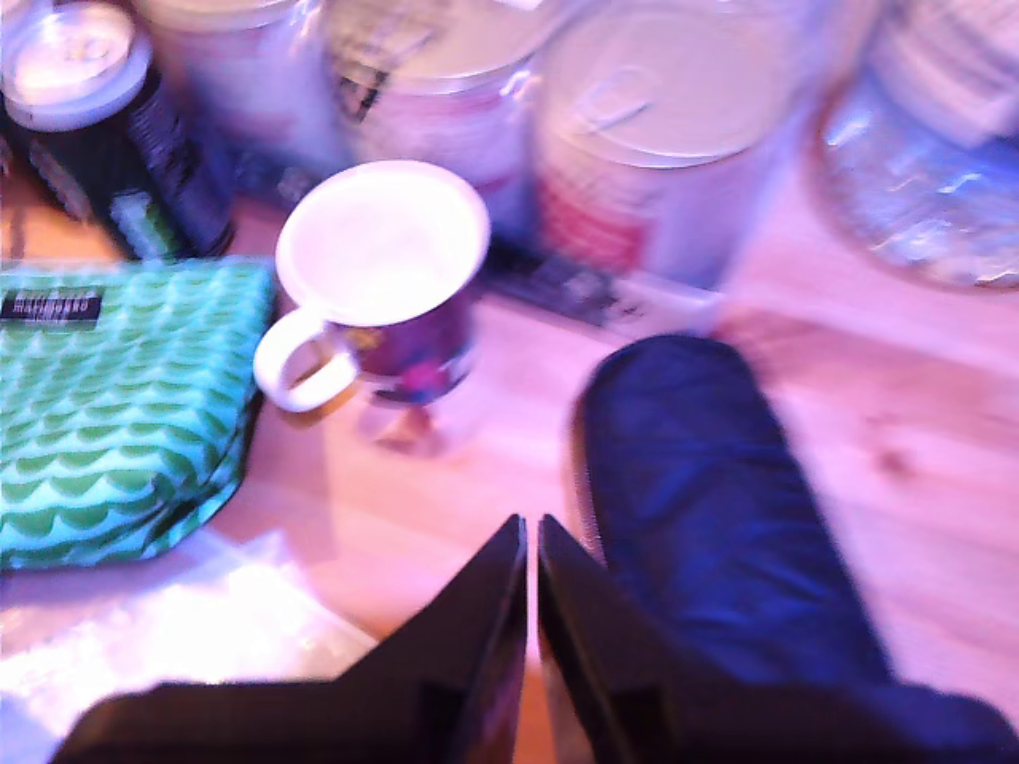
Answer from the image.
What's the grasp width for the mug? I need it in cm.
7.6

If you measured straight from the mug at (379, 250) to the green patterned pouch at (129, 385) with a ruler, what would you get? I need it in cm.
12.1

